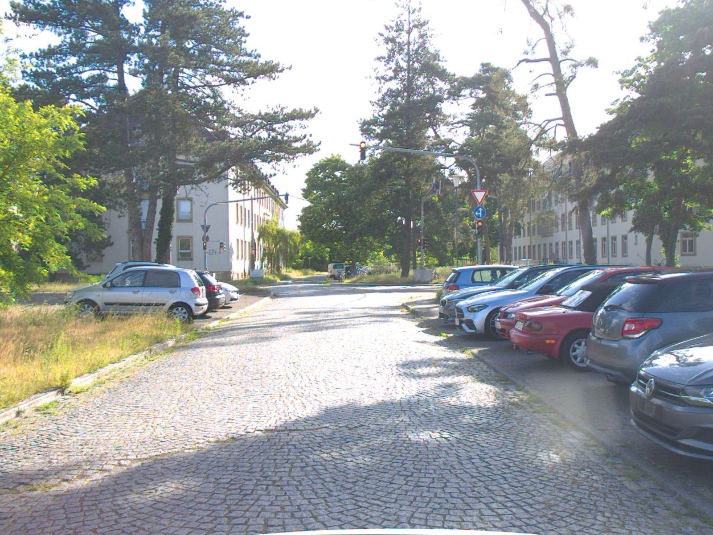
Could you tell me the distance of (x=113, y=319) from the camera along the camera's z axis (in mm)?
16682

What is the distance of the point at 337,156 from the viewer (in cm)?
7797

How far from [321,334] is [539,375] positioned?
21.8 ft

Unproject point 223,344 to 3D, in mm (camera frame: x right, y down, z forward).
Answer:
(-2656, 1466, 14466)

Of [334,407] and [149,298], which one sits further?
[149,298]

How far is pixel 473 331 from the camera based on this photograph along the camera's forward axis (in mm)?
15040

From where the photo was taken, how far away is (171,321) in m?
16.9

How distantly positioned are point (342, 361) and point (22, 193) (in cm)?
1090

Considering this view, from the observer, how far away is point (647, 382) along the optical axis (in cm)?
608

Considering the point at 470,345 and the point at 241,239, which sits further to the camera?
the point at 241,239

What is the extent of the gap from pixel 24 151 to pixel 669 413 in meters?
15.6

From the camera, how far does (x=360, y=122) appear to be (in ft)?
215

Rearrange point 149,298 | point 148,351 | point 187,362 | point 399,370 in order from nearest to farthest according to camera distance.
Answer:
1. point 399,370
2. point 187,362
3. point 148,351
4. point 149,298

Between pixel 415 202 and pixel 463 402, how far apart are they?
5344 cm

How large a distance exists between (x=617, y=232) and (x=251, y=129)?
49.7 m

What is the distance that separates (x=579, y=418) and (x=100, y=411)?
5166 mm

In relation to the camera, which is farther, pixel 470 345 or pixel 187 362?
pixel 470 345

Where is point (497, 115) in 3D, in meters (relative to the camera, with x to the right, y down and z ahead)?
(11.43, -11.69, 58.00)

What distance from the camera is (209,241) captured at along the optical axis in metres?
68.2

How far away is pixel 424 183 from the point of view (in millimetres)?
58622

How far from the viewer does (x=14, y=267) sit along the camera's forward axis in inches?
686

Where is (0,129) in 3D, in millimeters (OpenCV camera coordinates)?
(-8991, -3311, 18324)

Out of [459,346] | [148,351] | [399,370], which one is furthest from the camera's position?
[459,346]
